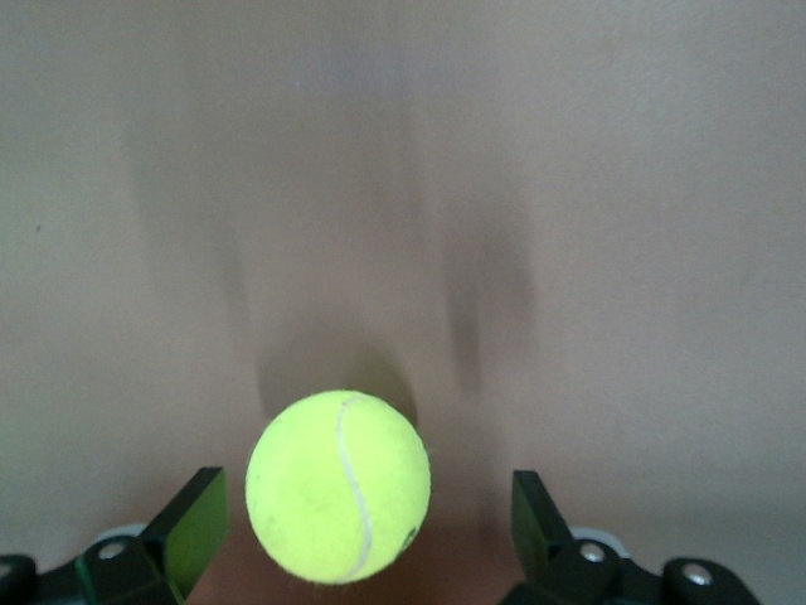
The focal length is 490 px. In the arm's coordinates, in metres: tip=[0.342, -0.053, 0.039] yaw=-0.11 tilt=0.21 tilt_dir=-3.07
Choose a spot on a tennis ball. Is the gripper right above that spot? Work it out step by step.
Tennis ball: at (336, 473)
Going straight down, the gripper lands at: (374, 482)
Offset right in the picture ≈ -0.003 m
Offset up in the picture ≈ 0.017 m
Picture right, in the arm's axes = (cos(yaw), sin(yaw)) = (cos(-0.11), sin(-0.11)) = (0.994, -0.110)
Picture up, in the arm's axes = (-sin(yaw), cos(yaw)) = (0.110, 0.994)
Move = offset right * picture right + offset up * picture up = -0.003 * (0.994, -0.110) + 0.017 * (0.110, 0.994) = (-0.001, 0.017) m
Target = tip + move = (0.342, -0.053) + (-0.001, 0.017) = (0.341, -0.036) m
Distance to move = sqrt((-0.001)^2 + 0.017^2) = 0.017 m
Lined up (within 0.02 m)? 0.017 < 0.02, so yes
